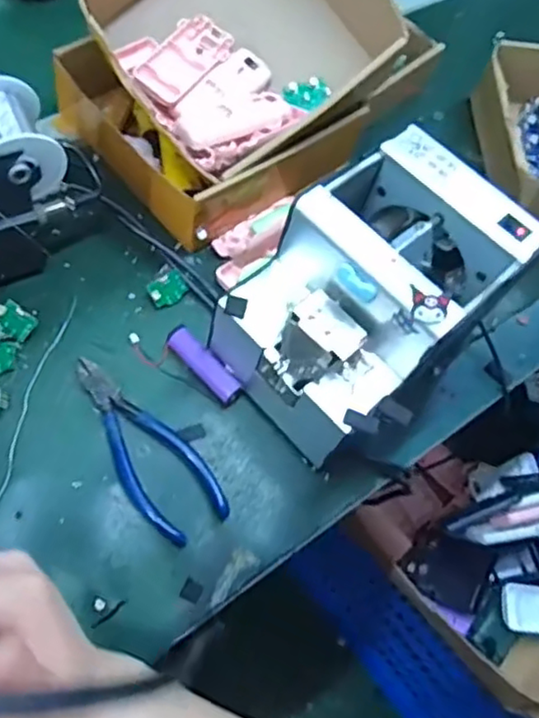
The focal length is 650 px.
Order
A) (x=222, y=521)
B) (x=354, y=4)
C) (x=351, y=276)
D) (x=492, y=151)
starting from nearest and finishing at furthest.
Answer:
(x=351, y=276)
(x=222, y=521)
(x=354, y=4)
(x=492, y=151)

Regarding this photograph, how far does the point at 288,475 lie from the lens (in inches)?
19.02

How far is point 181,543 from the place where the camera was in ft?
1.451

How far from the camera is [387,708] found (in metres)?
1.097

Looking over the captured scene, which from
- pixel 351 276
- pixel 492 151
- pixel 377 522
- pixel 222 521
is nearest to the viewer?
pixel 351 276

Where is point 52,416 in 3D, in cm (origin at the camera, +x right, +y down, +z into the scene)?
(-15.8, 4.1, 46.5)

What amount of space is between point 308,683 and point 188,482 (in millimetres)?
771

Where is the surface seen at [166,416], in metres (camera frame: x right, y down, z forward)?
(-0.077, 0.041, 0.479)

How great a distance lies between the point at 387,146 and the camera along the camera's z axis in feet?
1.451

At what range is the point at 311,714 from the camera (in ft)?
3.557

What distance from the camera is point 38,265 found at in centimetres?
51.5

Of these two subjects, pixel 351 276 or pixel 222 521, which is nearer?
pixel 351 276

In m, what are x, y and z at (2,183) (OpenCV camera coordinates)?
(-0.183, -0.120, 0.423)

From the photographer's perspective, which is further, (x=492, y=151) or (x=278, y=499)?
(x=492, y=151)

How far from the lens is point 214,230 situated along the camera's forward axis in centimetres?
54.1

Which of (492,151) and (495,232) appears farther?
(492,151)

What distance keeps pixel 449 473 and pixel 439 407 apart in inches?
12.47

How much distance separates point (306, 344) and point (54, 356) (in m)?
0.198

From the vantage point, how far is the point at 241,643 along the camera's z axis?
1.063 metres

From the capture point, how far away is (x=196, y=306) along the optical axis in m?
0.528

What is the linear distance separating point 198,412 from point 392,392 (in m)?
0.146

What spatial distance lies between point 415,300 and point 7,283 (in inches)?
12.41

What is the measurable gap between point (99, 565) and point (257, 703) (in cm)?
75.2
